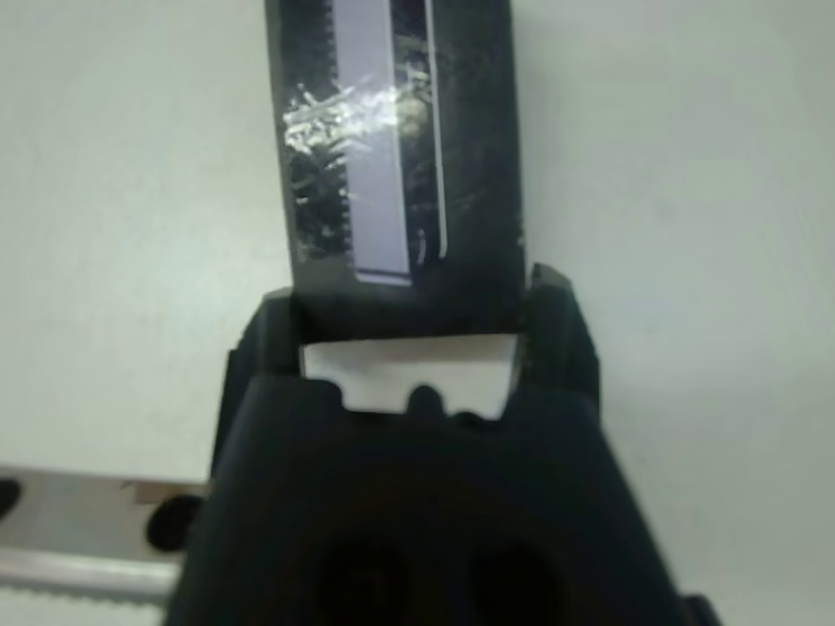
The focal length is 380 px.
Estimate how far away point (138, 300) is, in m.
0.126
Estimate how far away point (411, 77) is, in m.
0.091
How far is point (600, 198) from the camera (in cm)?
11.9
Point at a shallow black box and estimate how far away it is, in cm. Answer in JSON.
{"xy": [445, 254], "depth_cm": 9.5}
